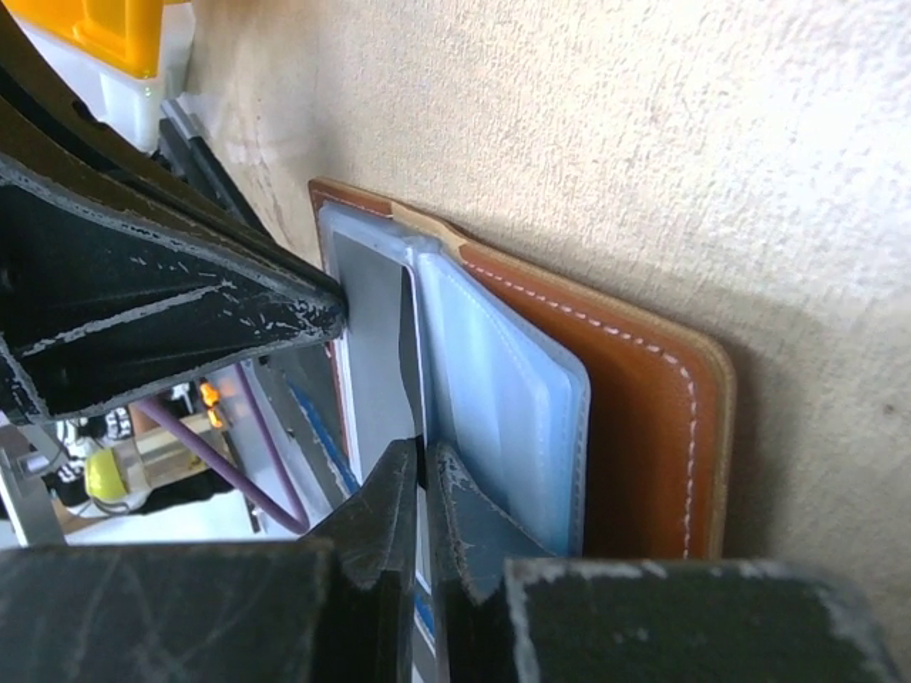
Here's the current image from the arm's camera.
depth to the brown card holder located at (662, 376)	0.080 m
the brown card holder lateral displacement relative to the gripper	0.031 m right
